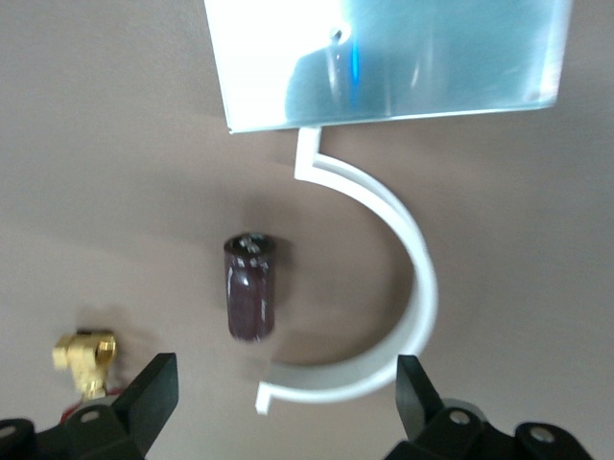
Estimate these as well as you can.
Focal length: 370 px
<question>Which side of the dark brown cylindrical capacitor at (247, 251), right or left in the camera view, faces away from the curved white plastic clip at (355, 378)?</question>
<answer>Left</answer>
<question>To wedge a folded napkin into the gap between the curved white plastic clip at (355, 378) and the dark brown cylindrical capacitor at (247, 251), which side of the dark brown cylindrical capacitor at (247, 251) should it go against, from the camera's view: right or left?</question>
<answer>Right</answer>
